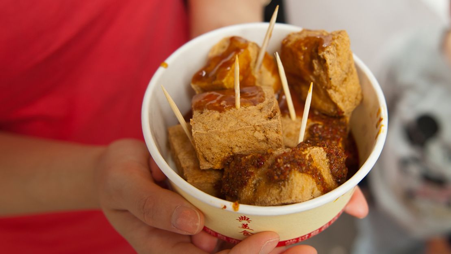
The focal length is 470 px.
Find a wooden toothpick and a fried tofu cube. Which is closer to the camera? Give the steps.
Wooden toothpick: pixel (286, 88), depth ~ 25.2 cm
Fried tofu cube: pixel (283, 175), depth ~ 21.7 cm
Depths: 21.7 < 25.2
Closer to the camera: fried tofu cube
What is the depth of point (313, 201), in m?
0.22
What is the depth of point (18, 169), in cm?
32.6
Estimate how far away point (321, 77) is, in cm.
25.6
